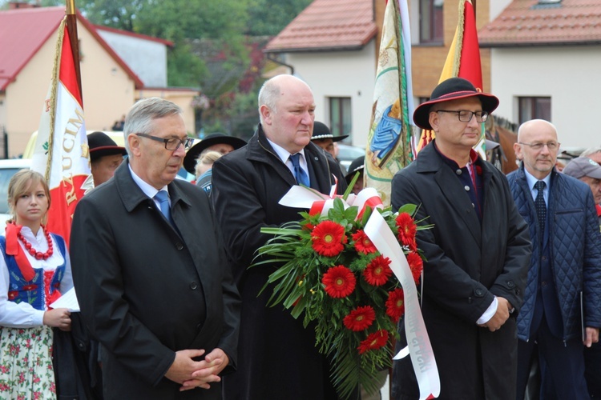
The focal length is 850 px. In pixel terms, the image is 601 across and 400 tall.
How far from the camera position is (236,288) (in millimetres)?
4074

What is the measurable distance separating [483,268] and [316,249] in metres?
1.07

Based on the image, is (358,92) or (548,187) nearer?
(548,187)

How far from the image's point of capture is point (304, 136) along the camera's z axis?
4453 millimetres

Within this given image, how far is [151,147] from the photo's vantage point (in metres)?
3.67

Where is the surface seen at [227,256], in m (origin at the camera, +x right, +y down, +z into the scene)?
(-0.38, 0.30, 4.49)

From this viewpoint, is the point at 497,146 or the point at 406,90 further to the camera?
the point at 497,146

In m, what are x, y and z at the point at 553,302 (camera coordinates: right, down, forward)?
(1.66, 0.67, 5.56)

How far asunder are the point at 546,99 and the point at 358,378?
17.7 meters

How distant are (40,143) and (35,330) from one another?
5.55 ft

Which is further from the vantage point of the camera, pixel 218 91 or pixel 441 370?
pixel 218 91

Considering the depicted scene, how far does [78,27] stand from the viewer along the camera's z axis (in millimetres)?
36594

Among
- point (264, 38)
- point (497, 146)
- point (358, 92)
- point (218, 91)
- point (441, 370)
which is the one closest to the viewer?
point (441, 370)

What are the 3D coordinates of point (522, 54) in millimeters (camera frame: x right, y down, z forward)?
(5416, -3543, 20641)

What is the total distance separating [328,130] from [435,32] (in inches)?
693

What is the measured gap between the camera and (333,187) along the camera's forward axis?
14.2 ft

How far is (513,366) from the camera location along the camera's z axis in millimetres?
4555

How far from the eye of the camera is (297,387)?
4.40m

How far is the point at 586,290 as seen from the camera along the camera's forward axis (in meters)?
5.61

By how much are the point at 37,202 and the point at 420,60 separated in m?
20.0

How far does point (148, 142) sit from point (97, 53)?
3566cm

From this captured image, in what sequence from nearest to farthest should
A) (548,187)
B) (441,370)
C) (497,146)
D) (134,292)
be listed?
(134,292)
(441,370)
(548,187)
(497,146)

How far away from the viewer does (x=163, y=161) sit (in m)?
3.67
